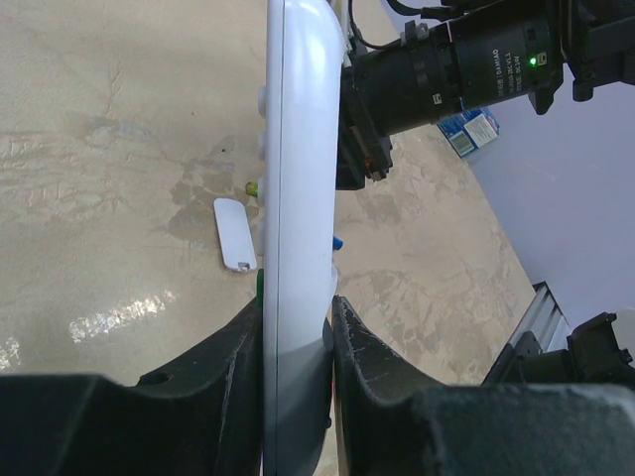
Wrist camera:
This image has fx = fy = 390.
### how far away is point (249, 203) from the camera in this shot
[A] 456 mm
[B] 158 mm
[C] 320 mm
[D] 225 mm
C

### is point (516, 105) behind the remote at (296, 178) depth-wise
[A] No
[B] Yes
B

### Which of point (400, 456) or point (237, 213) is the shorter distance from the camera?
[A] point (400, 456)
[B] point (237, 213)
A

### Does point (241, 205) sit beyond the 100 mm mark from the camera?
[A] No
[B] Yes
B

